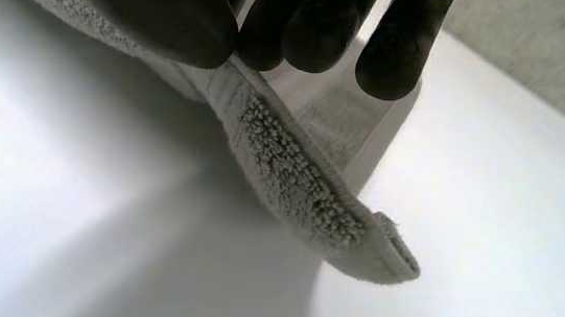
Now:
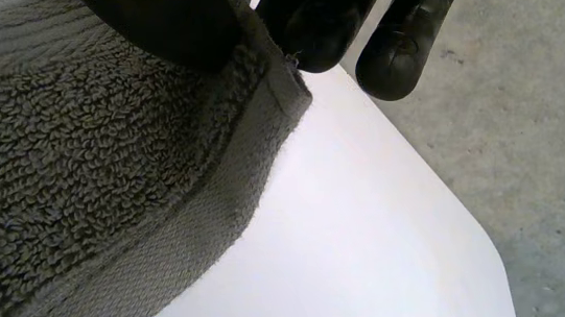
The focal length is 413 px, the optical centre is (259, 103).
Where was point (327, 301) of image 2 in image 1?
[502, 180]
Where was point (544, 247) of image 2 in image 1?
out of view
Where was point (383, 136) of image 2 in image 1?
[521, 98]
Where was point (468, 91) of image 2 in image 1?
out of view
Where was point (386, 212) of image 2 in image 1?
[534, 143]
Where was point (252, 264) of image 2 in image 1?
[453, 157]
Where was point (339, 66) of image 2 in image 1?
[473, 51]
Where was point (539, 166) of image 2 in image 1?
out of view
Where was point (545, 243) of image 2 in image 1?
out of view
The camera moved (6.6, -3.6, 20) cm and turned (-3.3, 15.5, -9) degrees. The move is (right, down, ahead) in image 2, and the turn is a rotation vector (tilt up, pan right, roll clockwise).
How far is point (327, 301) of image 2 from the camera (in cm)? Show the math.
In image 1: (502, 180)
Lens distortion: small
With the camera's turn undone = (502, 180) rotated by (3.3, -15.5, 9) degrees = (357, 173)
Parallax in y = 173 - 301 = -128 px
Pixels from centre = 173 - 103 = 70 px
Depth = (focal length * move down - pixels from centre * move ahead) / parallax = (413 * (-3.6) - 70 * 20) / (-128) = (-1486.8 - 1400) / (-128) = -2886.8 / (-128) = 22.6 cm
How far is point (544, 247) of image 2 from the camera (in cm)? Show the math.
In image 1: out of view, so can't triangulate
Depth ~ 51.2 cm
